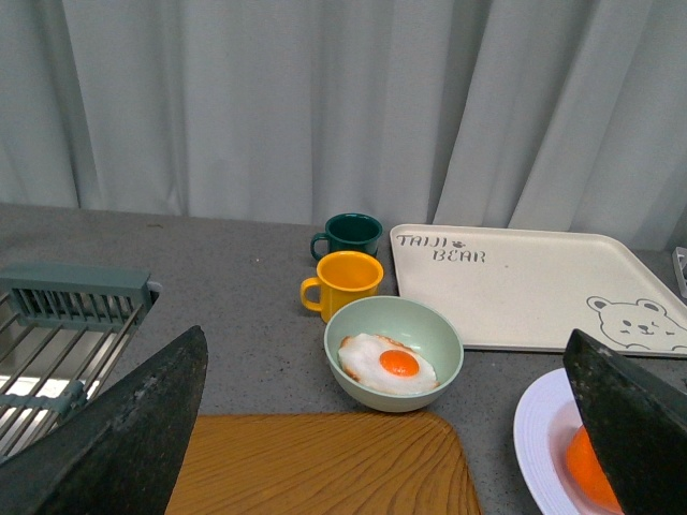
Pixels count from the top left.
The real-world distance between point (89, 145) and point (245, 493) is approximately 602 millimeters.
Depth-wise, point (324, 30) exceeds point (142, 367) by 482 millimeters.
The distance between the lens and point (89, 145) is 675 millimeters.
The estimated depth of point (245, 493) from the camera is 325 millimeters.
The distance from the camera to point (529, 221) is 691 millimeters.
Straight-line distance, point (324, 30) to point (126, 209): 438 millimeters.
